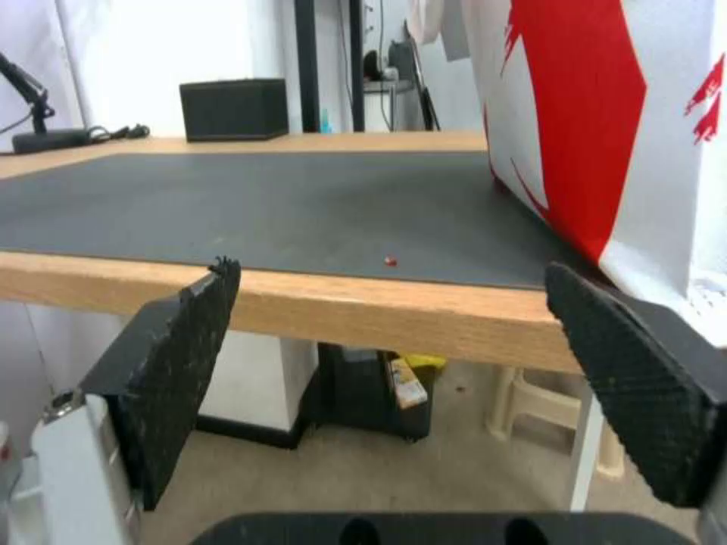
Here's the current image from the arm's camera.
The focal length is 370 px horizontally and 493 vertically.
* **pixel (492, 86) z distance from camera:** 28.3 centimetres
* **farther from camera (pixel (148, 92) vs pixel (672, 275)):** Pixel (148, 92)
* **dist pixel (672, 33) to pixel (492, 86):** 12.5 centimetres
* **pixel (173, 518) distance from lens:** 103.8 centimetres
